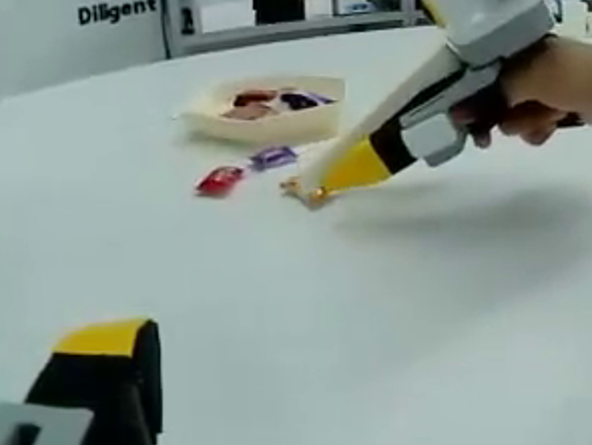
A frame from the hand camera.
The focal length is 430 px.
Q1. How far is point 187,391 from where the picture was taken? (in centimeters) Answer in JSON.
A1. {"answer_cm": 19}

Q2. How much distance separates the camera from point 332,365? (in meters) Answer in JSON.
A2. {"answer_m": 0.20}

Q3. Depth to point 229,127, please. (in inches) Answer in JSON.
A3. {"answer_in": 18}

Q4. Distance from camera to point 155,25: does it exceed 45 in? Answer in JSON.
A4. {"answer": true}

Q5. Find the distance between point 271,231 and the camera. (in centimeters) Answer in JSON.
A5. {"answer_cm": 31}

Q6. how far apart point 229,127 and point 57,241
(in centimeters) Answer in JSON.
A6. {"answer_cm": 22}

